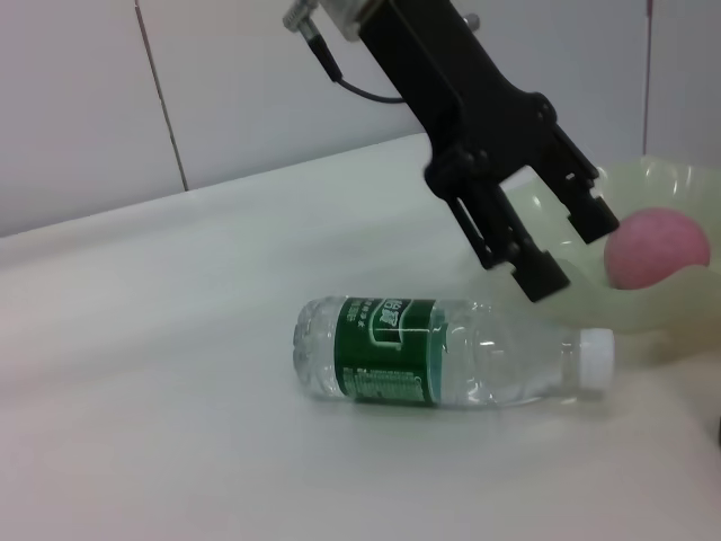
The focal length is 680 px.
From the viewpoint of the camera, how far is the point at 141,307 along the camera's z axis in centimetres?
57.5

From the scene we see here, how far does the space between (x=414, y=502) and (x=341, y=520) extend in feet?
0.120

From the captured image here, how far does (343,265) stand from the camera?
0.599 m

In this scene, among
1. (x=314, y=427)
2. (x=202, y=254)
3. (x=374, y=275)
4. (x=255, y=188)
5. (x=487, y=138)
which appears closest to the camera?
(x=487, y=138)

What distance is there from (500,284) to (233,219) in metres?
0.331

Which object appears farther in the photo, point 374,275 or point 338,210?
point 338,210

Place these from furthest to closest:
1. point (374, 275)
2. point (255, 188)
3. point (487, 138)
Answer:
point (255, 188), point (374, 275), point (487, 138)

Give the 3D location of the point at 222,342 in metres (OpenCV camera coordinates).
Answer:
(-0.108, 0.052, 0.506)

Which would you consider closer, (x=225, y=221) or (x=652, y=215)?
(x=652, y=215)

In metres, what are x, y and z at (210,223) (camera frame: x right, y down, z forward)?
(-0.170, -0.052, 0.734)

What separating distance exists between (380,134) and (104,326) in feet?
1.663

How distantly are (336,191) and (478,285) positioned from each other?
0.293 metres

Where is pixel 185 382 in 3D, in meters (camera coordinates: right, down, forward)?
(-0.124, 0.075, 0.464)

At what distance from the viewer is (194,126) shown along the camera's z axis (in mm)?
838

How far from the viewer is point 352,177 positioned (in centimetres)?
81.2

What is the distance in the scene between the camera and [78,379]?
19.12 inches

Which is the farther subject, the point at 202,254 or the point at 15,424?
the point at 202,254

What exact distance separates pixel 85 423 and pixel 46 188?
0.445 metres

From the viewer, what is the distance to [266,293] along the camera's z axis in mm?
568

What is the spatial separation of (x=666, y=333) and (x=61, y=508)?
0.373 metres

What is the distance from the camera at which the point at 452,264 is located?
0.570 m

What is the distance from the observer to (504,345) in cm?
37.1

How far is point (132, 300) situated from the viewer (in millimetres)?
589
